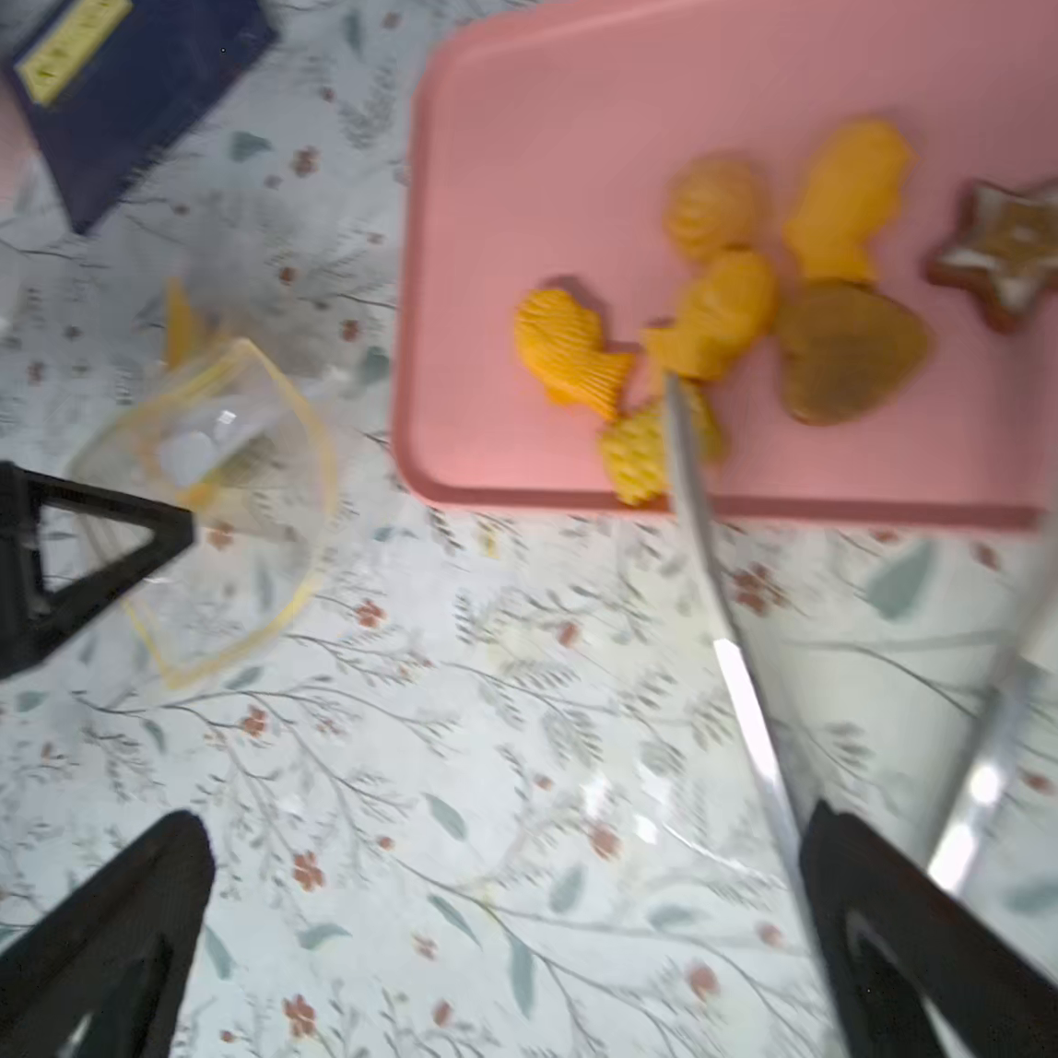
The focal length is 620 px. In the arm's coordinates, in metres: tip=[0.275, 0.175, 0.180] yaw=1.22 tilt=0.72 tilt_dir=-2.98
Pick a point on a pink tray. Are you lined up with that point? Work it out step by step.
Pink tray: pixel (1038, 64)
Where the gripper would land if it went straight down: (687, 694)
Offset right in the image ≈ 0.131 m
Offset up in the image ≈ 0.212 m
Image right, in the arm's axes = (cos(yaw), sin(yaw)) = (cos(1.22), sin(1.22)) = (0.344, 0.939)
Image up, in the arm's axes = (-sin(yaw), cos(yaw)) = (-0.939, 0.344)
Move = offset right * image right + offset up * image up = 0.131 * (0.344, 0.939) + 0.212 * (-0.939, 0.344) = (-0.154, 0.196) m
New position = tip + move = (0.275, 0.175) + (-0.154, 0.196) = (0.121, 0.371) m
Distance to move = sqrt((-0.154)^2 + 0.196^2) = 0.249 m
Lined up (within 0.02 m)? 0.249 >= 0.02, so no
